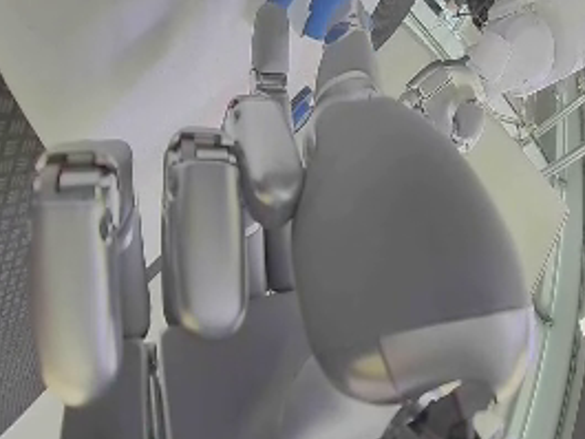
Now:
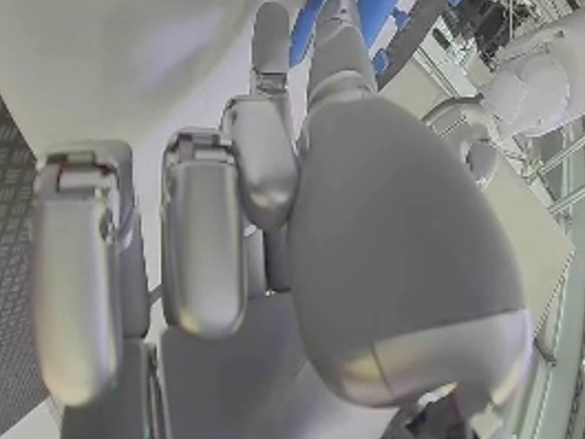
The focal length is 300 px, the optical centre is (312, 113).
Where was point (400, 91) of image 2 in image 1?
[391, 59]
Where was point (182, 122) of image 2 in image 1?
[168, 87]
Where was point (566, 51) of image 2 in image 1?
[551, 11]
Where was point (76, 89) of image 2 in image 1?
[66, 58]
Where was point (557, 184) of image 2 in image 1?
[551, 146]
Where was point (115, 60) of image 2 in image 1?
[101, 29]
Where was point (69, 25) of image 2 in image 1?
out of view
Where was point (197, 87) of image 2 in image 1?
[180, 51]
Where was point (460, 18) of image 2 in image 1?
out of view
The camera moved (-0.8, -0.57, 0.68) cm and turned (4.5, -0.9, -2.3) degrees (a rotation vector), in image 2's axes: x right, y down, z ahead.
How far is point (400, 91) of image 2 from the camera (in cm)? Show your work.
In image 1: (391, 59)
Lens distortion: too large to triangulate
Depth by eye ≈ 119.2 cm
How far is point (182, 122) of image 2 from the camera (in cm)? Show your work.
In image 1: (168, 87)
Lens distortion: too large to triangulate
Depth by eye ≈ 13.6 cm
